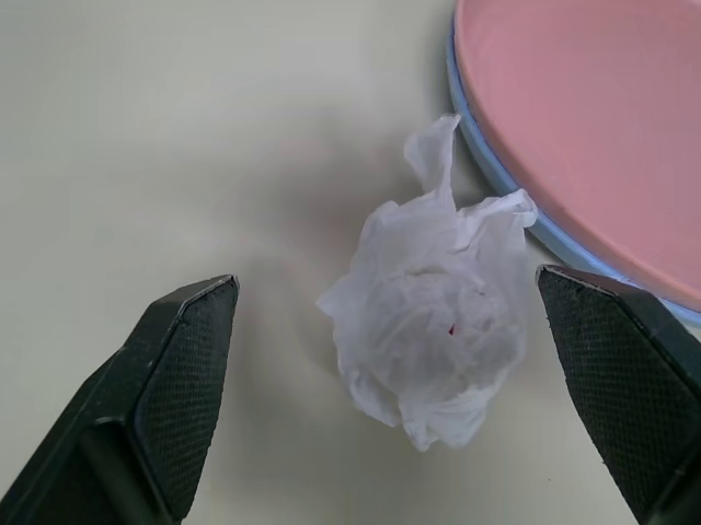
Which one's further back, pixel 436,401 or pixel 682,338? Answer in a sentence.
Comparing pixel 436,401 with pixel 682,338, the object at greater depth is pixel 436,401.
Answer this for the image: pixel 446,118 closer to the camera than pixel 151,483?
nope
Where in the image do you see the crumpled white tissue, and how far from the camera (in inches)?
428,327, 4in
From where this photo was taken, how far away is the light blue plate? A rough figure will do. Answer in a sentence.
By my estimate, the light blue plate is 6in from the camera.
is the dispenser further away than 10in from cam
This photo doesn't show any dispenser.
